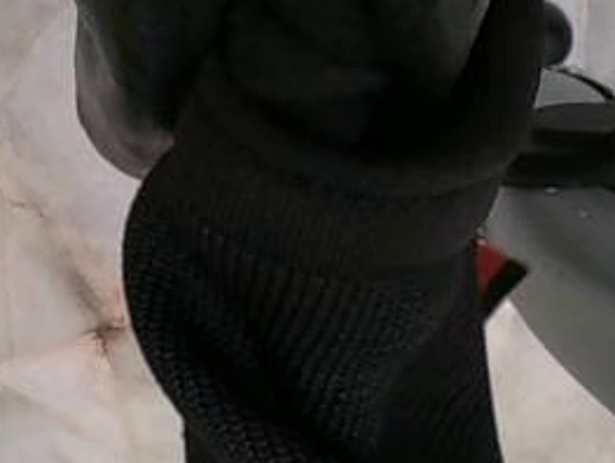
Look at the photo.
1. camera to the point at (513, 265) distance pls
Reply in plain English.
Relative to the camera, the point at (513, 265) sits at a depth of 38.7 cm.
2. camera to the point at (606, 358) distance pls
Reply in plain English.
Relative to the camera, the point at (606, 358) sits at a depth of 34.6 cm.
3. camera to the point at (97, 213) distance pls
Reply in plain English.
Relative to the camera, the point at (97, 213) sits at a depth of 87.1 cm.
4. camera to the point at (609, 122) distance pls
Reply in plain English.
Relative to the camera, the point at (609, 122) sits at a depth of 44.6 cm.
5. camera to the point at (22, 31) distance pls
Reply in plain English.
Relative to the camera, the point at (22, 31) sits at a depth of 79.0 cm.
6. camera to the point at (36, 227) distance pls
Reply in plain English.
Relative to the camera, the point at (36, 227) sits at a depth of 87.1 cm.
